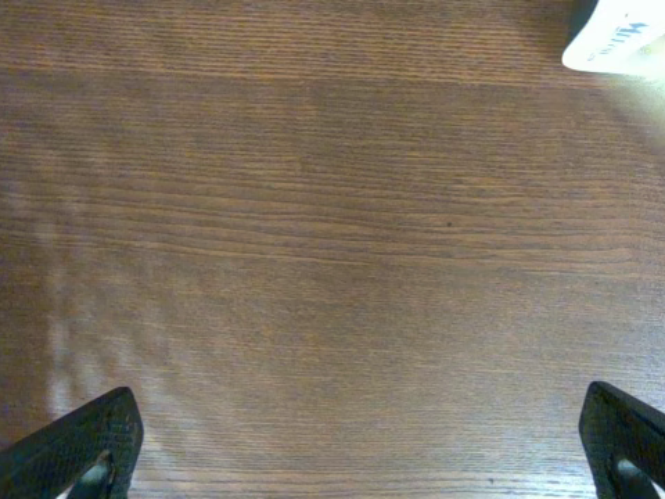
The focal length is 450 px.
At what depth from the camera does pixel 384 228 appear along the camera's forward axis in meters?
0.26

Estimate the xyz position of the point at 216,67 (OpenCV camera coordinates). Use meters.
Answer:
(-0.066, -0.105, 0.264)

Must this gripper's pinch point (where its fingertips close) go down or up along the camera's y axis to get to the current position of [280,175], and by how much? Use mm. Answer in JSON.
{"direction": "up", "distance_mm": 77}

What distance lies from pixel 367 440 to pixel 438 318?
89 mm

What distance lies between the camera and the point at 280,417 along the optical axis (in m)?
0.28

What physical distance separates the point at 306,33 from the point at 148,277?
0.17 m

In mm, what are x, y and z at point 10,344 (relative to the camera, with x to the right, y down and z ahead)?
(-203, 60, 298)

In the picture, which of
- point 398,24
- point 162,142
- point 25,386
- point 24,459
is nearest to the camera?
point 24,459

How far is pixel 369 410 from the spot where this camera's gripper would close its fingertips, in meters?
0.19

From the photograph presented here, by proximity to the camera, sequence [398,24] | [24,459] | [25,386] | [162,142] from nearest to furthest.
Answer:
[24,459], [398,24], [162,142], [25,386]

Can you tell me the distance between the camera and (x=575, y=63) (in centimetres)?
23.4

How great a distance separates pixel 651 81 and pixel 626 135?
0.03m

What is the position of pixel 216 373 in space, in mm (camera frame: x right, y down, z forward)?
(-71, 77, 285)

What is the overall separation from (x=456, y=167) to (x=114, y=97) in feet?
0.67

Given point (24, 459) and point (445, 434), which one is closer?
point (24, 459)

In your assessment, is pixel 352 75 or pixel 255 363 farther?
pixel 255 363

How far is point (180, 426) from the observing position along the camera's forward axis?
0.956 ft

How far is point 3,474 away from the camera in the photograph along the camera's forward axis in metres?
0.06

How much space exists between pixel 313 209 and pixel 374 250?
1.69 inches

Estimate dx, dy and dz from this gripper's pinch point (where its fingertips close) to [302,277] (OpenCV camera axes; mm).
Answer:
(-23, -17, 177)

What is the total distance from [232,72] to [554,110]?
18.6 centimetres

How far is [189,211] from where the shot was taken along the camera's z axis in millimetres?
275

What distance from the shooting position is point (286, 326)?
27.7 centimetres

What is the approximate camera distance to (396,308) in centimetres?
26.8

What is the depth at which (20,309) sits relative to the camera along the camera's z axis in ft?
0.96

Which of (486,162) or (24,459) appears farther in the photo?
(486,162)

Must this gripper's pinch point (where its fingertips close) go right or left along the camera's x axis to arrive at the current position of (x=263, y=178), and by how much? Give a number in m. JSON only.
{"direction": "left", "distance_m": 0.046}
